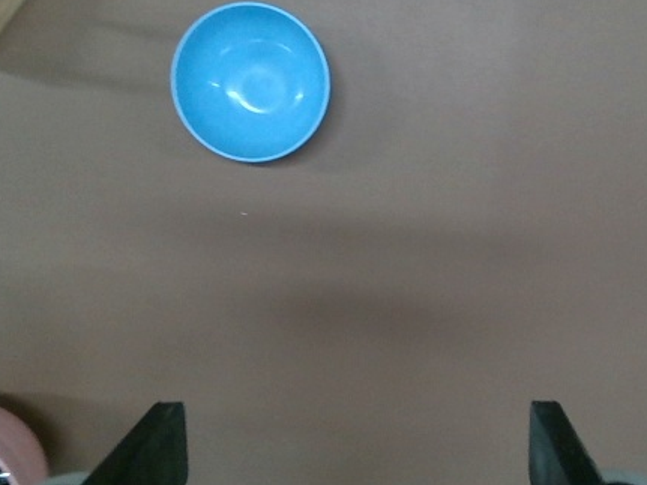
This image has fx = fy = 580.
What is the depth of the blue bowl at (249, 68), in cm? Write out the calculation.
True size ≈ 13.7 cm
Opposite edges: (250, 2), (250, 161)
Size in pixels = 161 − 2 = 159 px
Depth = focal length × true size / size in pixels = 580 × 13.7 / 159 = 50.0 cm
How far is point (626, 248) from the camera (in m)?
0.567
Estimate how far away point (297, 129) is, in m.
0.524
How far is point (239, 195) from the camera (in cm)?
55.5
